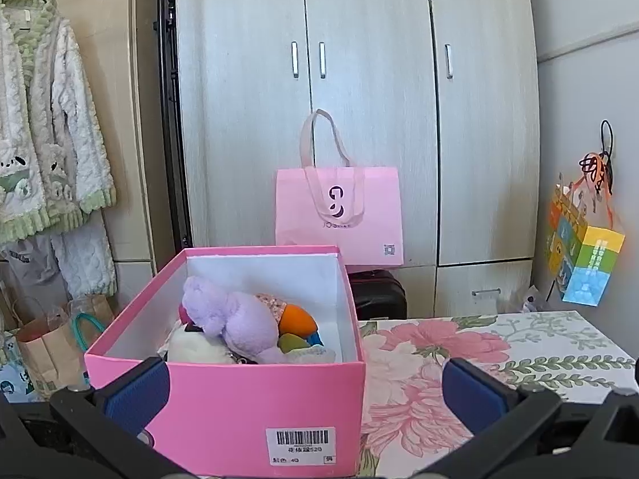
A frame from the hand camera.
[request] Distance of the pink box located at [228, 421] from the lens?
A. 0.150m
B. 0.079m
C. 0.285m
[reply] C
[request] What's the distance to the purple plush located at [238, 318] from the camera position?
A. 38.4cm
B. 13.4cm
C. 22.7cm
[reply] A
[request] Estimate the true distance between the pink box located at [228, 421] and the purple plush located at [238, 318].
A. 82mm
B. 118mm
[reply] B
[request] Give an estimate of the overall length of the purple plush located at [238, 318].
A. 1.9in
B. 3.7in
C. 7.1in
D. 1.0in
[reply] B
